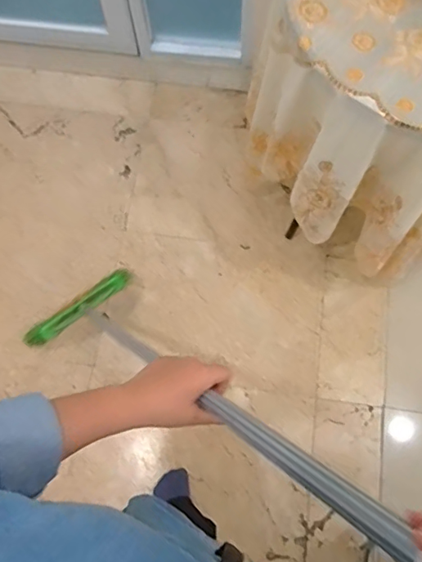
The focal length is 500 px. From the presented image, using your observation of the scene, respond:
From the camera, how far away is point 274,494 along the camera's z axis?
4.106 feet

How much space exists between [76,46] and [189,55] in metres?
0.392

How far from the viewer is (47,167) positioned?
1572mm

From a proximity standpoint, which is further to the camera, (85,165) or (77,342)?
(85,165)

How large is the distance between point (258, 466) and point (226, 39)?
133.4 centimetres

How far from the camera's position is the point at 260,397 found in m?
1.323

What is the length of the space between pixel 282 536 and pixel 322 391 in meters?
0.354

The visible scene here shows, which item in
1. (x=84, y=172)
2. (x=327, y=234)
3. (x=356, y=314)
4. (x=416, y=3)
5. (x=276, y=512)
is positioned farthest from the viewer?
(x=84, y=172)

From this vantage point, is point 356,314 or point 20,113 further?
point 20,113

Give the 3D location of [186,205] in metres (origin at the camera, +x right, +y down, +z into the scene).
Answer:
(-0.073, -0.233, 1.504)

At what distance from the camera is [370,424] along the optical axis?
1.294 meters

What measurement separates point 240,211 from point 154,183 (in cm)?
28.6

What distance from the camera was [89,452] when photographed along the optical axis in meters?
1.291

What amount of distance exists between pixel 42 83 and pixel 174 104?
0.461 meters

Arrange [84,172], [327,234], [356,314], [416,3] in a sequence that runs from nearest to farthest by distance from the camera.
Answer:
[416,3] → [327,234] → [356,314] → [84,172]

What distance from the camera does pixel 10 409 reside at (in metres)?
0.452

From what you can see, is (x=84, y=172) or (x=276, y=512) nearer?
(x=276, y=512)

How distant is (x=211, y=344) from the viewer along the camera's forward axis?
4.481 ft

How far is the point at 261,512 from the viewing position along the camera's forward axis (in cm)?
124.7

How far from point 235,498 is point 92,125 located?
3.928 feet

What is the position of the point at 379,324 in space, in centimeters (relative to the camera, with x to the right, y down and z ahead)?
(45.6, 11.5, 136.2)

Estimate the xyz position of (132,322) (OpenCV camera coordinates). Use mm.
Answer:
(-218, 110, 1393)

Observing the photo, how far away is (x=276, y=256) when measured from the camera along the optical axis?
144.5 centimetres
